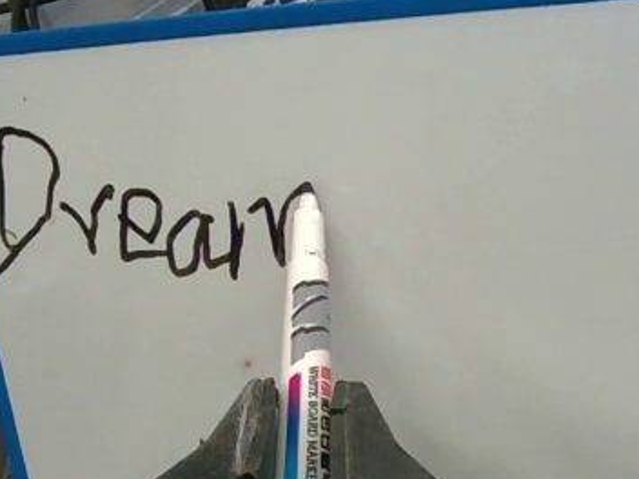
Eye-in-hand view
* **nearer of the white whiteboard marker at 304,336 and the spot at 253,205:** white whiteboard marker at 304,336
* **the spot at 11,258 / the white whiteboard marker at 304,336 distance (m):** 0.129
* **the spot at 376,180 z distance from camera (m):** 0.204
